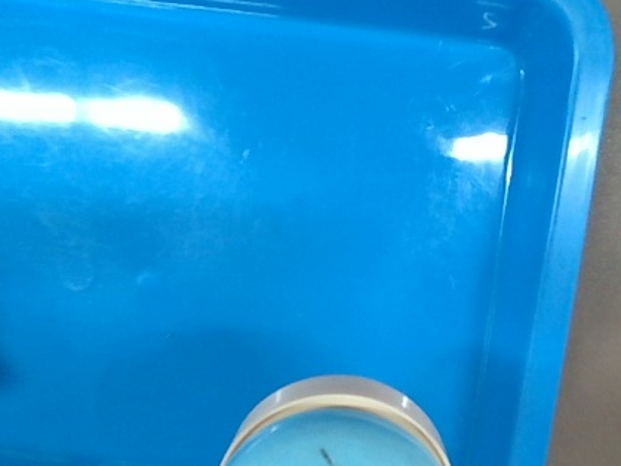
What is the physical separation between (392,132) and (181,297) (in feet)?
0.358

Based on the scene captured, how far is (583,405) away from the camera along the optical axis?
226 mm

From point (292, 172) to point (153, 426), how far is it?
125mm

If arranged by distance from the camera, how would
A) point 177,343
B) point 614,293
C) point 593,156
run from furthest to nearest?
point 177,343
point 614,293
point 593,156

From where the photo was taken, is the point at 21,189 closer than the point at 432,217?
No

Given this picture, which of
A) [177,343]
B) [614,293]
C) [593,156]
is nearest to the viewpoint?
[593,156]

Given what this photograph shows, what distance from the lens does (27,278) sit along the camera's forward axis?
0.828 ft

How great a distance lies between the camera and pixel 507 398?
20.7 centimetres

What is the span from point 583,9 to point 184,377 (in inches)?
8.12

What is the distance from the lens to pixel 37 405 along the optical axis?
257 mm

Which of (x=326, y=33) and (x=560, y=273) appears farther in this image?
(x=326, y=33)

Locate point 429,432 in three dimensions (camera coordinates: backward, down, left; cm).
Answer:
(-13.0, 4.7, -2.8)

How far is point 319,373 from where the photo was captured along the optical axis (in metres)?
0.238

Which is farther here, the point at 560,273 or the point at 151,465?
the point at 151,465

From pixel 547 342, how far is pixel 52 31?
0.223m

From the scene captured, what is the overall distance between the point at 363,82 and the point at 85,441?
0.635 ft

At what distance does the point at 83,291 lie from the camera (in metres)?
0.250

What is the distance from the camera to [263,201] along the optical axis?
0.773 ft

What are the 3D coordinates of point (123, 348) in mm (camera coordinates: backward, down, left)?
(-249, 49, 79)

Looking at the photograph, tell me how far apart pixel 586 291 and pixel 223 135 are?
0.160 m

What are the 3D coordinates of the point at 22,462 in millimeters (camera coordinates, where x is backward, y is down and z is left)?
(-261, 102, 127)

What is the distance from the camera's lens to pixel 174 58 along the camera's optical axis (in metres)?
0.237

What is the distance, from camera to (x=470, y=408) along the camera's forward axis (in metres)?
0.229
